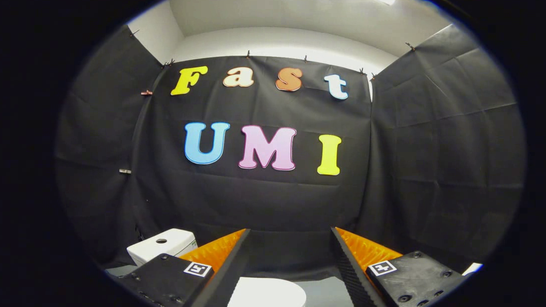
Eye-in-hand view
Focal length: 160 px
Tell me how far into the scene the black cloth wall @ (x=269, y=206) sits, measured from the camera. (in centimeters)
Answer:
Looks like 97.1 cm.
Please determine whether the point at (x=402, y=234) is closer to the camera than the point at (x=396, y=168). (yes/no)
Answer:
Yes.
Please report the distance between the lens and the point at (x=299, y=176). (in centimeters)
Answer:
Depth: 100.1 cm.
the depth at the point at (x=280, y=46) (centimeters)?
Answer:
Its depth is about 116.3 cm.
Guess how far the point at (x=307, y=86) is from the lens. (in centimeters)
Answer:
I'd estimate 109.1 cm.
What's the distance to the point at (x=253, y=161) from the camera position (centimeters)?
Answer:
Depth: 100.3 cm.
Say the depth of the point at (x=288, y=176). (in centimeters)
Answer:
That's 99.9 cm.
